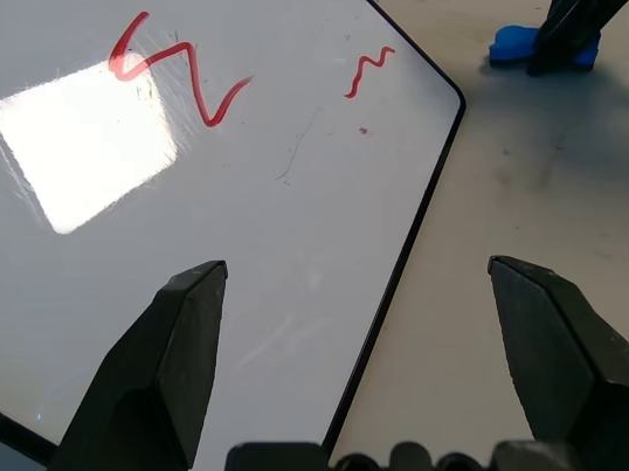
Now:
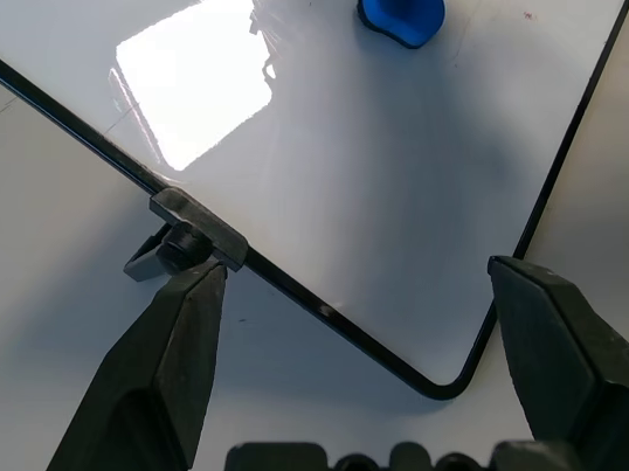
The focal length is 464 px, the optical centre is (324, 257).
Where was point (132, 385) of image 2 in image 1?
on the gripper
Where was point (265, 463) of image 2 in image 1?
on the gripper
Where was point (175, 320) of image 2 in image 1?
on the gripper
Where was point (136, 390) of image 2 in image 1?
on the gripper
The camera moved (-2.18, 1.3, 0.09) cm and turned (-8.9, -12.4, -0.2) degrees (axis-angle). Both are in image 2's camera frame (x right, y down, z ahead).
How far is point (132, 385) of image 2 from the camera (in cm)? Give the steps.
In image 1: it moves with the camera, so can't triangulate
Depth by eye ≈ 7.3 cm
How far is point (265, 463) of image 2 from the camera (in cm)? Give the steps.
In image 1: it moves with the camera, so can't triangulate
Depth by eye ≈ 6.2 cm
